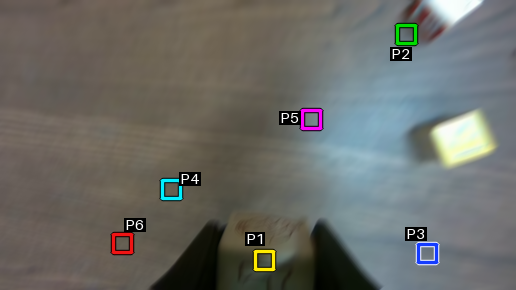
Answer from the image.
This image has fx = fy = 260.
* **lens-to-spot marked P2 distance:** 8.3 inches
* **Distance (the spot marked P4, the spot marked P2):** 9.6 inches
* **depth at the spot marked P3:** 8.3 inches
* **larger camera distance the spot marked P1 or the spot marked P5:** the spot marked P5
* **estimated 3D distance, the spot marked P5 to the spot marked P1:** 6.4 inches
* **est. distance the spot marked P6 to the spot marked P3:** 10.9 inches
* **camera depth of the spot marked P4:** 9.7 inches
